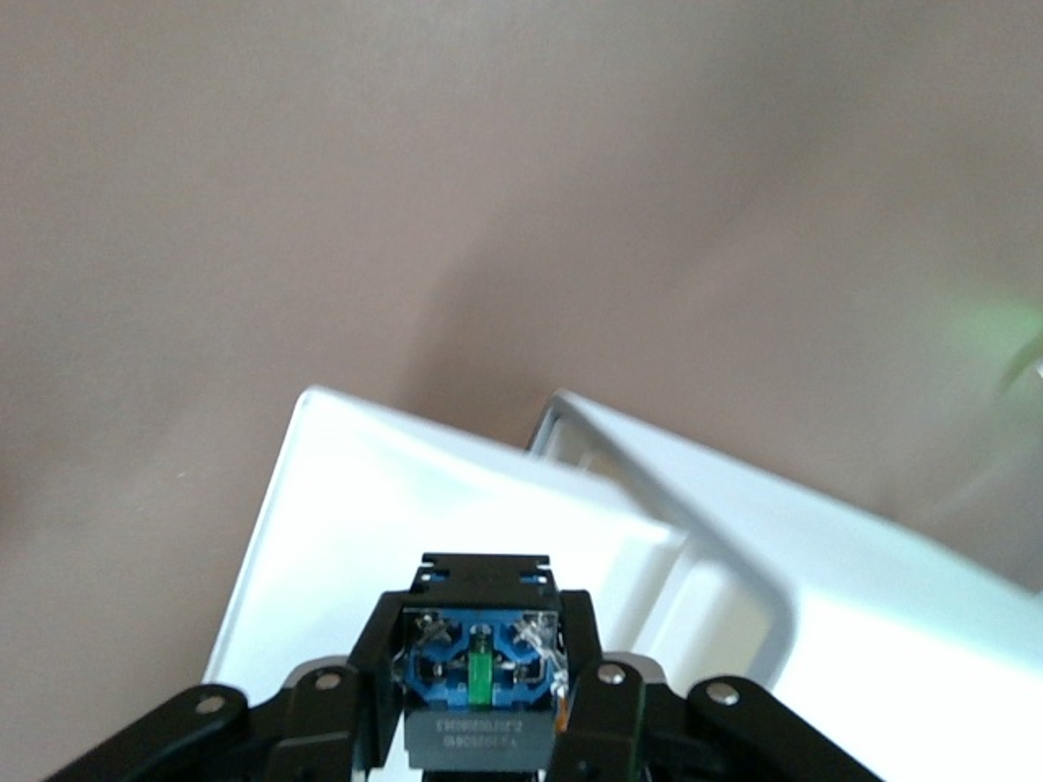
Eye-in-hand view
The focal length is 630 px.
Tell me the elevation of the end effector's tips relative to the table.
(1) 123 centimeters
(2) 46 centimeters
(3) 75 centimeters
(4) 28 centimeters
(4)
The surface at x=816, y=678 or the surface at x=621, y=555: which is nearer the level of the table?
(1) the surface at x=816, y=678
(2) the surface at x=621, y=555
(2)
